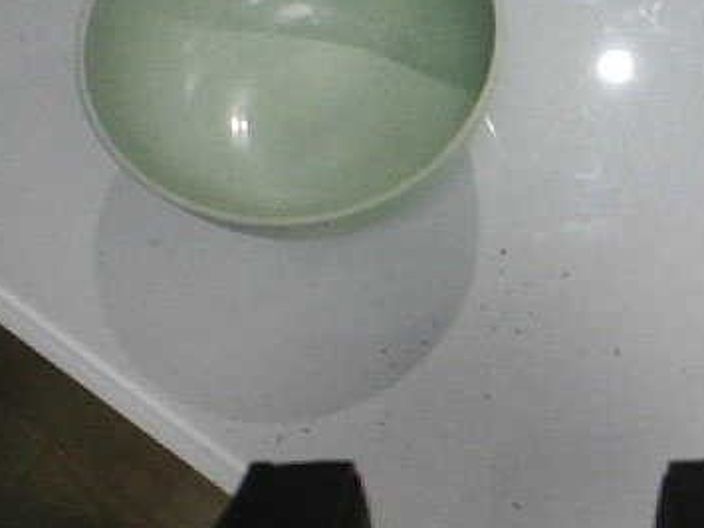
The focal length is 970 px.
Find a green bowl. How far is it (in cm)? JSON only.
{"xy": [286, 58], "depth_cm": 36.1}
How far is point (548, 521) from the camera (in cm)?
31.9
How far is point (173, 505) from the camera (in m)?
1.073
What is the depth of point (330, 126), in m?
0.357
